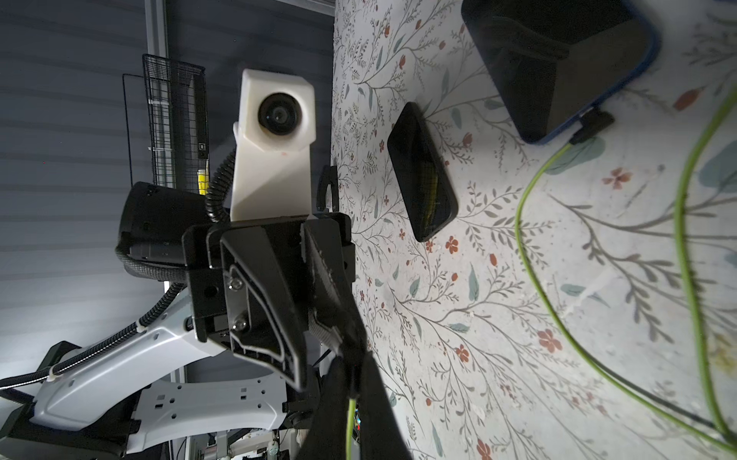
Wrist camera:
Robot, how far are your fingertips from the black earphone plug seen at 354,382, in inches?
Roughly 0.6 in.

